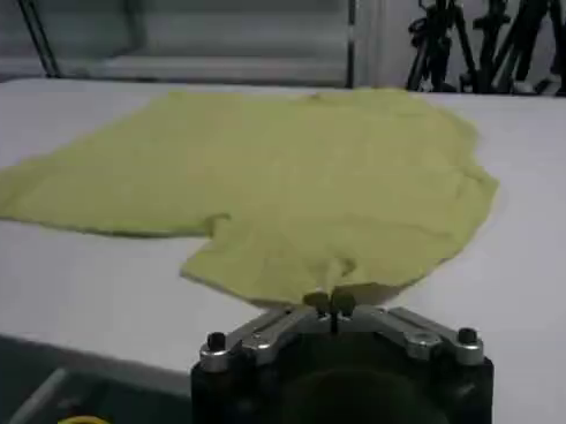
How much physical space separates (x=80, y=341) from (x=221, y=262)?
10.1 centimetres

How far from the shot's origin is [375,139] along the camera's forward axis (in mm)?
479

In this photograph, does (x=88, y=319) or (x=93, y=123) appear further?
(x=93, y=123)

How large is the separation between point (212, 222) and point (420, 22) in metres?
1.217

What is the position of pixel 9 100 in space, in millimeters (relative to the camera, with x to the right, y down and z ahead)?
(-504, -206, 760)

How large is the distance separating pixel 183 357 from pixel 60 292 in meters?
0.119

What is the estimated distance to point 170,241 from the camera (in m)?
0.327

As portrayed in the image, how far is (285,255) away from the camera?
294 mm

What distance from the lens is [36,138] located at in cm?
56.8

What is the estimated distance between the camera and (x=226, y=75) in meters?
1.213

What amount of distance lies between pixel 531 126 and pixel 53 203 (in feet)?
1.920

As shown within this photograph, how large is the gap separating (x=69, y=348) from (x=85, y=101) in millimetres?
603

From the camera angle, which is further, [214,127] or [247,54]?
[247,54]

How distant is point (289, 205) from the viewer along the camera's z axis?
1.174ft

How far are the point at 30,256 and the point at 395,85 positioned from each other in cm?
148.7

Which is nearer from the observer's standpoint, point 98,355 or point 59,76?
point 98,355

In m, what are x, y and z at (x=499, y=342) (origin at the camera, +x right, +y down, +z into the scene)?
(0.127, 0.077, 0.210)

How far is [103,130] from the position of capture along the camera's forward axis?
575 mm

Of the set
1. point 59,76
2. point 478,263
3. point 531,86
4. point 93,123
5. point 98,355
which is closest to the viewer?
point 98,355

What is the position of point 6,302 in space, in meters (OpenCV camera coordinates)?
(-0.190, 0.063, 0.280)

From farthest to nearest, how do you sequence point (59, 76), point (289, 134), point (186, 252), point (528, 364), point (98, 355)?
1. point (59, 76)
2. point (289, 134)
3. point (186, 252)
4. point (98, 355)
5. point (528, 364)

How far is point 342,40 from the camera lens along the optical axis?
4.556ft

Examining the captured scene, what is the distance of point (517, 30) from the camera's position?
41.84 inches
